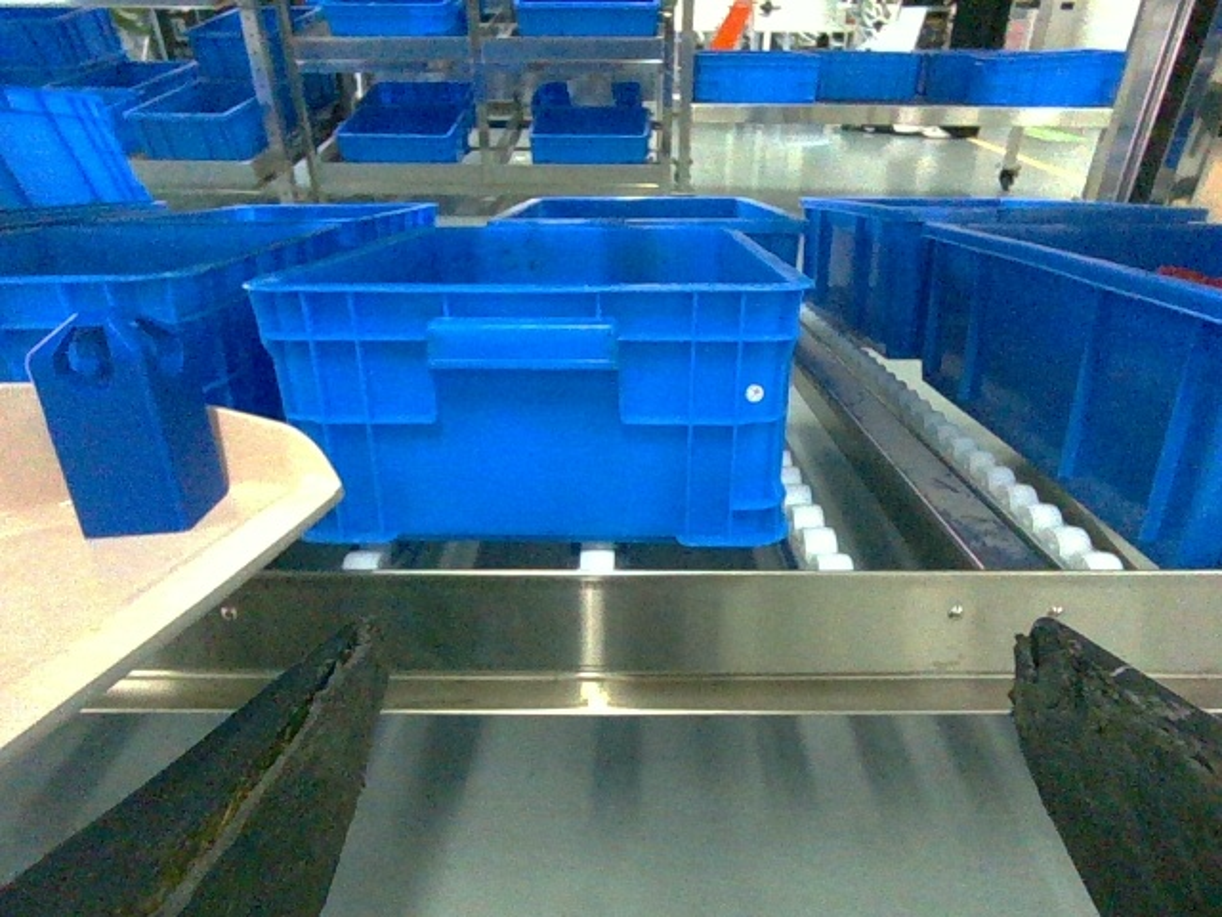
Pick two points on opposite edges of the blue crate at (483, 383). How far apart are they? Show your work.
True size: about 29.6 cm
Opposite edges: (280, 381), (788, 386)
Size in the image = sqrt((788 - 280)^2 + (386 - 381)^2) = 508 px
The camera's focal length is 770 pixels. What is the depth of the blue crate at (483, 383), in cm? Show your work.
Depth = focal length * true size / size in the image = 770 * 29.6 / 508 = 44.9 cm
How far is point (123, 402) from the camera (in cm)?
27.9
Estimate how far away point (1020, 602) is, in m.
0.422
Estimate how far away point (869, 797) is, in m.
0.734
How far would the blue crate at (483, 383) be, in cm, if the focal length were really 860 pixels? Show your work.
Depth = focal length * true size / size in the image = 860 * 29.6 / 508 = 50.1 cm
